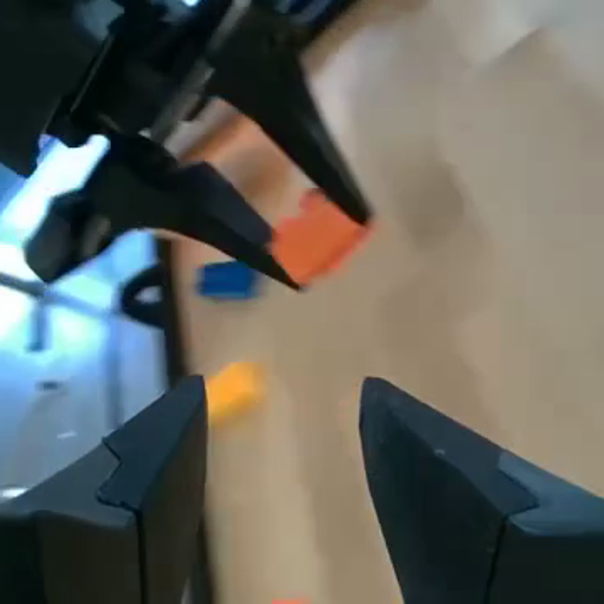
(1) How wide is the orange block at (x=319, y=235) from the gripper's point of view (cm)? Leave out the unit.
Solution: 2.6
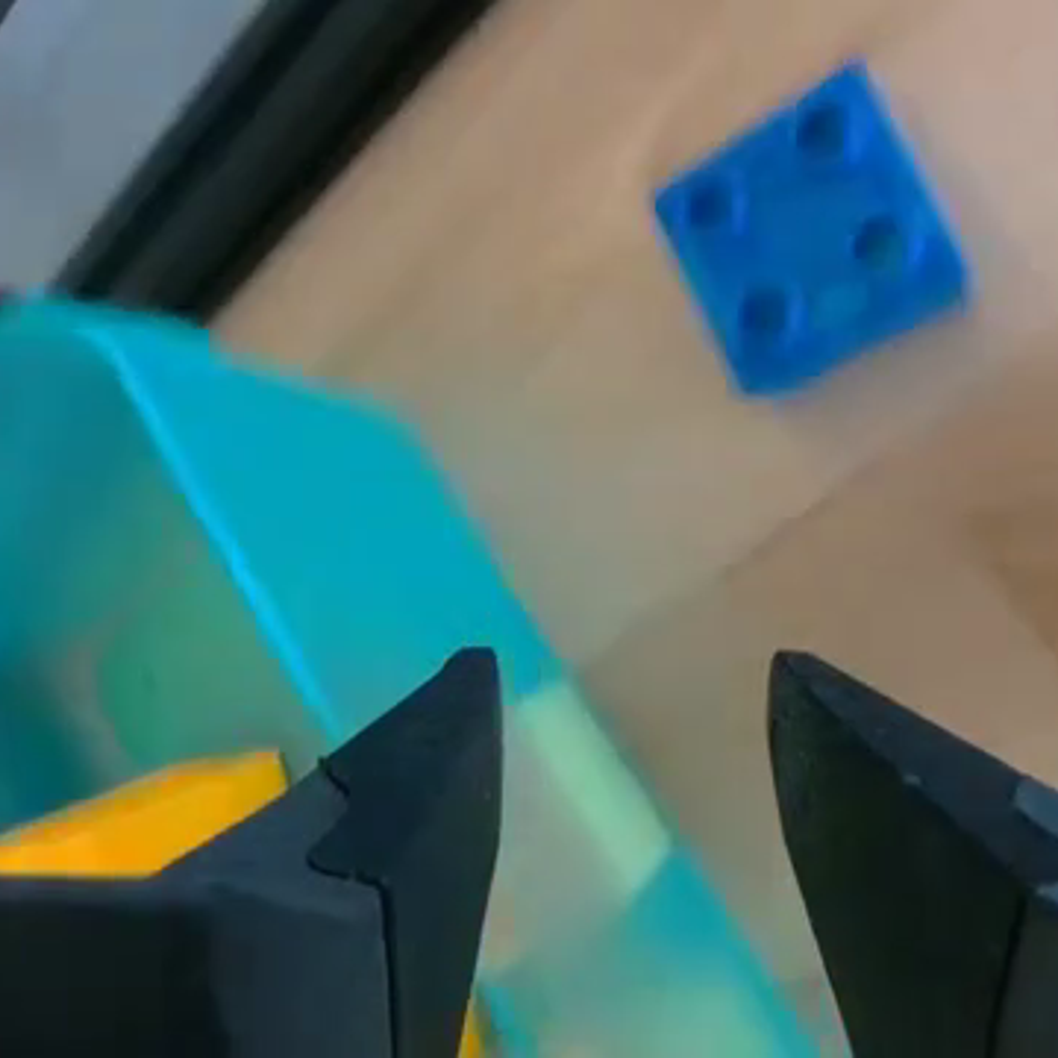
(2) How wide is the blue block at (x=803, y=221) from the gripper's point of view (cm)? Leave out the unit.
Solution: 3.0
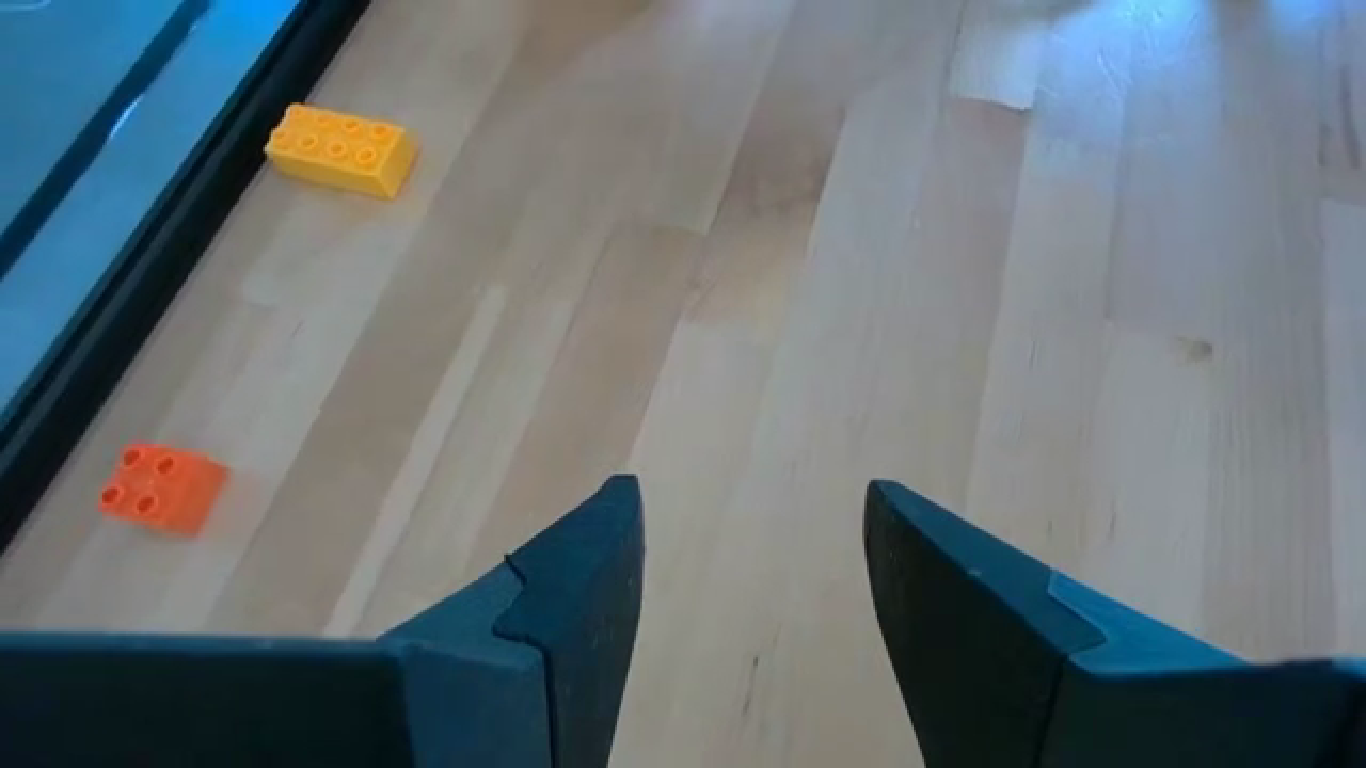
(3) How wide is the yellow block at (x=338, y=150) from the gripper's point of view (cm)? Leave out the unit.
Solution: 3.7
